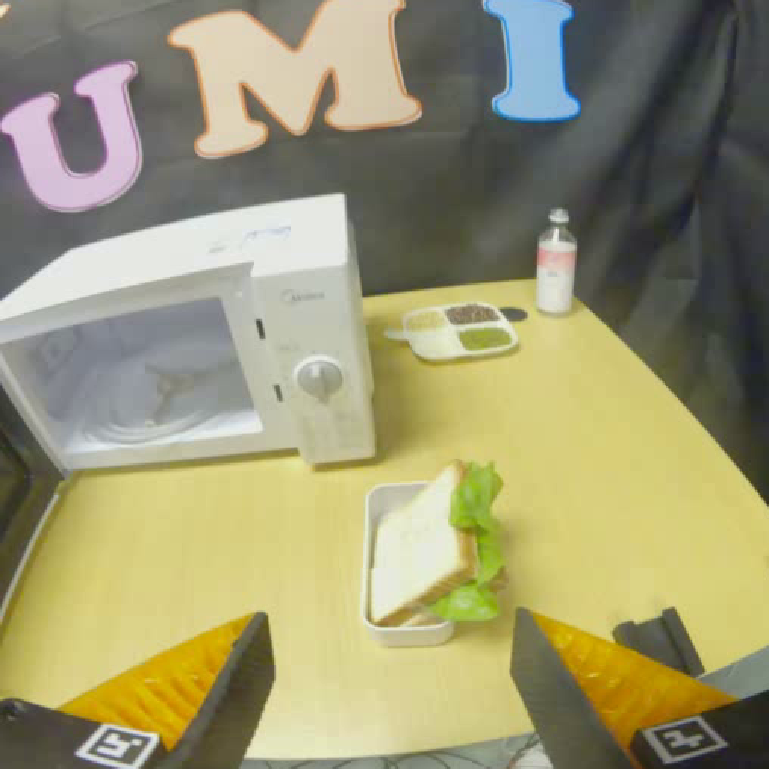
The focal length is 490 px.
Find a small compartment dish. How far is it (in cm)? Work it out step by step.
Pixel: (454, 329)
Edges: (401, 336), (511, 325)
Span in the image = √((511 - 401)² + (336 - 325)²) = 111 px
True span ≈ 16.9 cm
Distance = focal length × true span / span in the image = 490 × 16.9 / 111 = 74.6 cm
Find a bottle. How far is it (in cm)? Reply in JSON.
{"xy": [557, 261], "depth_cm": 67.1}
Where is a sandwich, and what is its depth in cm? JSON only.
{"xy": [430, 550], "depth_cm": 32.8}
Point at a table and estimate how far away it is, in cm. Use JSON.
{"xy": [600, 470], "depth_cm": 47.4}
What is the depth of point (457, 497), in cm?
32.6
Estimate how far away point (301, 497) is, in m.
0.49
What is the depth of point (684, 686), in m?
0.08
